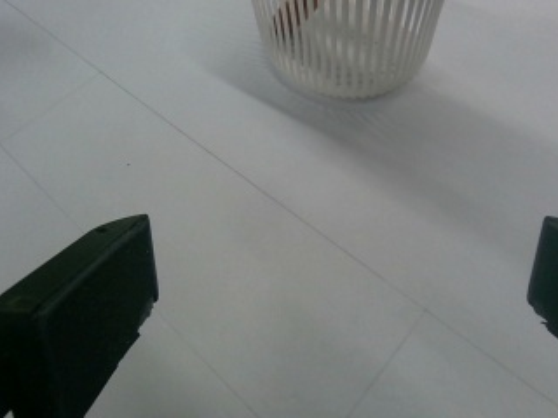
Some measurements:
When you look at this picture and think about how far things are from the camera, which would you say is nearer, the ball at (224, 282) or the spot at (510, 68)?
There isn't a ball in this view.
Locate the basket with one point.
(347, 44)
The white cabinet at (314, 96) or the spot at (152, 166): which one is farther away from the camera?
I can't answer that: there isn't a white cabinet in the photo.
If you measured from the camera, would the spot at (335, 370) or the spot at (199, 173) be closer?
the spot at (335, 370)
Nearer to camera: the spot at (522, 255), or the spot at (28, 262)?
the spot at (522, 255)
